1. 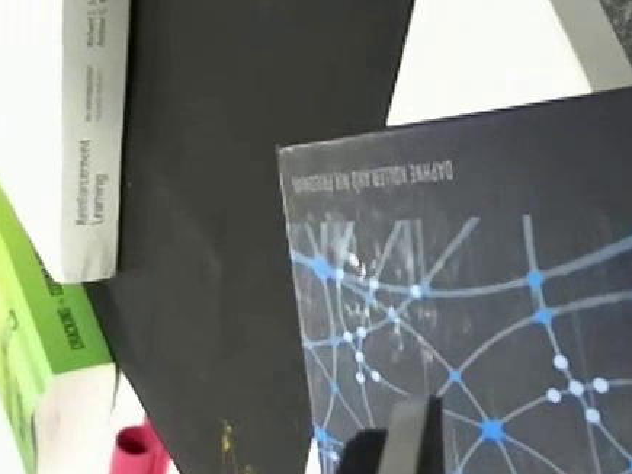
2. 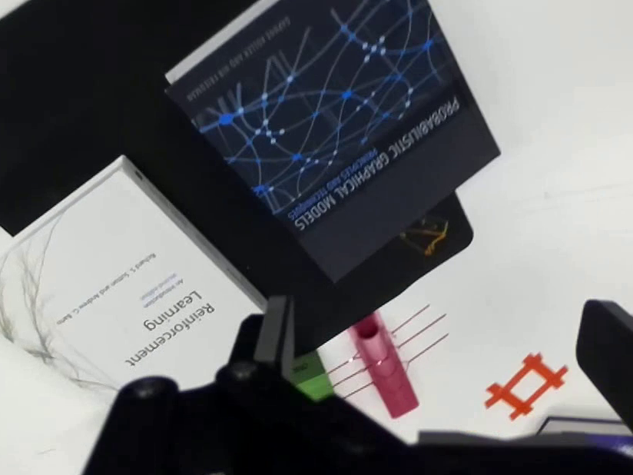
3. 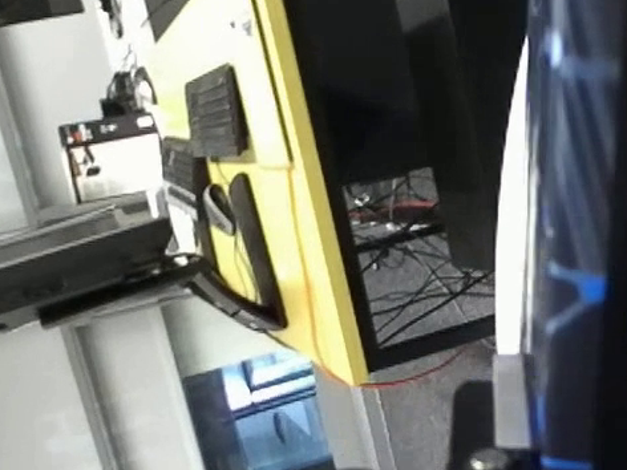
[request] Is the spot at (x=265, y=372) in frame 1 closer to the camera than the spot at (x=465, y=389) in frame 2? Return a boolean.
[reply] True
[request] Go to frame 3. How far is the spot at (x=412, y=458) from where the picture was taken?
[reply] 358.2 centimeters.
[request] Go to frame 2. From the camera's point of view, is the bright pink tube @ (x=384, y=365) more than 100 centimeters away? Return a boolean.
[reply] False
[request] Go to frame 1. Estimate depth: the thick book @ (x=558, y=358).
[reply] 25.0 centimeters.
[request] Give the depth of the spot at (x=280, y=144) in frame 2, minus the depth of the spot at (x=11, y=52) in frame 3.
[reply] -320.6 centimeters.
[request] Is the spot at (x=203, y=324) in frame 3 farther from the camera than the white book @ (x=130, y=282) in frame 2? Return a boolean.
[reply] True
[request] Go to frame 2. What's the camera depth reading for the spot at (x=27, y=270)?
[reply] 44.5 centimeters.
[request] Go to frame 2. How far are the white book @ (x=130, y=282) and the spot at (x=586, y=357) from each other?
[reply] 39.9 centimeters.
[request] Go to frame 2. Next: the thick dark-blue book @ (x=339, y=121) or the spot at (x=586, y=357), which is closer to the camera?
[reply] The spot at (x=586, y=357).
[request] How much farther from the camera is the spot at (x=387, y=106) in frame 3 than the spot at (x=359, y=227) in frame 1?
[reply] 177.3 centimeters.
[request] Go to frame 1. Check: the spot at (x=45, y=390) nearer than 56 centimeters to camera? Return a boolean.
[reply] False
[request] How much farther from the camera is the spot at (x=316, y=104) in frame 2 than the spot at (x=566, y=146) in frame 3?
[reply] 33.1 centimeters.
